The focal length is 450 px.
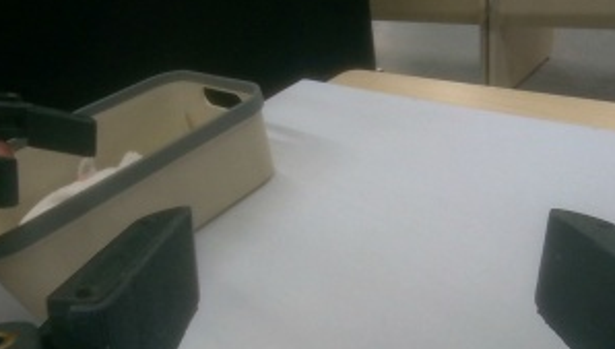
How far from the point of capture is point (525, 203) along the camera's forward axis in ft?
1.123

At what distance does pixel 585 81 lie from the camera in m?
1.887

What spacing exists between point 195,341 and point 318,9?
3.732 ft

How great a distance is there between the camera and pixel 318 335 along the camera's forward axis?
0.282 metres

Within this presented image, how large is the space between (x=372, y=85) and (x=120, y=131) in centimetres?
34.4

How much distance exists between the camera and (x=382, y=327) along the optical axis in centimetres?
27.7

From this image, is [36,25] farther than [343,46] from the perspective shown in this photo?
No

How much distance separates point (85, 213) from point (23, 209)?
189mm

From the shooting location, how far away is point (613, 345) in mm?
73

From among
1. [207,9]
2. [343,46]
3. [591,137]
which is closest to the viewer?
[591,137]

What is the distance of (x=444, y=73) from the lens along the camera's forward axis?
2.221 m

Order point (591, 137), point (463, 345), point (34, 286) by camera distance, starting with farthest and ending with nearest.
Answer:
1. point (591, 137)
2. point (34, 286)
3. point (463, 345)

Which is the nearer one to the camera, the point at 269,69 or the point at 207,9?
the point at 207,9

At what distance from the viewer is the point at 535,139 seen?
413 millimetres

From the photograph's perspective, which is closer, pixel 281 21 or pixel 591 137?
pixel 591 137

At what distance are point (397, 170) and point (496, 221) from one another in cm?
11.3

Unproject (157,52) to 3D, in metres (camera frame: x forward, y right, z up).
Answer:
(1.011, -0.326, 0.265)

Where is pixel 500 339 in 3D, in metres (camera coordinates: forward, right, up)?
(0.249, 0.112, -0.095)

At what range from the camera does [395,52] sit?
261.5 cm

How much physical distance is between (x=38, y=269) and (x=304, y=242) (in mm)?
192

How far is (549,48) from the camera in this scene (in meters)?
2.153

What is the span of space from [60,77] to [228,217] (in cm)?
67.9

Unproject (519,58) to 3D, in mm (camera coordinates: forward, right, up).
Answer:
(1918, 912, 496)
